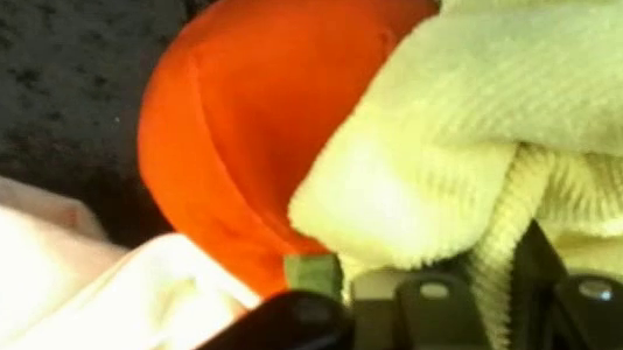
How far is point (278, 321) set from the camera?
11.8cm

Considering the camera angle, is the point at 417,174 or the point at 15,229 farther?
the point at 15,229

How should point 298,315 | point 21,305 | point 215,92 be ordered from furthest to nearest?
point 21,305 → point 215,92 → point 298,315

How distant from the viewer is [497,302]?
0.482 feet

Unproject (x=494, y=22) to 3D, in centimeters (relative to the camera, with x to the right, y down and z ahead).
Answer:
(3.0, -2.5, 13.7)

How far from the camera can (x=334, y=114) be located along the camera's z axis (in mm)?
162

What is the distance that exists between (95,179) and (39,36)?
0.048 m

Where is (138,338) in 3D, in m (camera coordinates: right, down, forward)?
(-0.044, 0.041, 0.218)

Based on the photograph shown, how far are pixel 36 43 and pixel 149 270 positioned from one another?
0.082 metres

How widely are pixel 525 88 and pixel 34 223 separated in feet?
0.503

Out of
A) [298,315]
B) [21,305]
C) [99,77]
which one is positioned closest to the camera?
[298,315]

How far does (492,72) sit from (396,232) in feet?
0.098

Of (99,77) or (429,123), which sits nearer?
(429,123)

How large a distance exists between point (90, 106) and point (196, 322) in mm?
78

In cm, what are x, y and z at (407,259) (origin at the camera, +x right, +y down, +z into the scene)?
(1.6, 1.4, 14.0)

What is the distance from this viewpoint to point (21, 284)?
0.228 metres

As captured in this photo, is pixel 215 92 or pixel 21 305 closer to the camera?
pixel 215 92

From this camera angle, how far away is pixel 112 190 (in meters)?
0.269

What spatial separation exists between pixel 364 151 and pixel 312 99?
0.025 metres

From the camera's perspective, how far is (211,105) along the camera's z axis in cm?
16.5

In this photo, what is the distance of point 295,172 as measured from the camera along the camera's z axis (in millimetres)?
164

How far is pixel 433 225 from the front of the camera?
138 millimetres

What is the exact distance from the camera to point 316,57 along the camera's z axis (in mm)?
163
